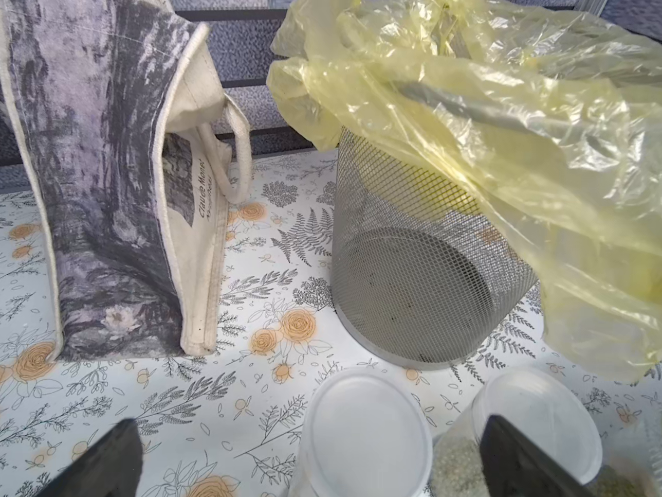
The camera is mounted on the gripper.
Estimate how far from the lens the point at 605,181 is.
Approximately 0.156 m.
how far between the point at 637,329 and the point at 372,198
Approximately 0.159 m.
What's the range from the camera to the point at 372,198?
Approximately 0.259 m.
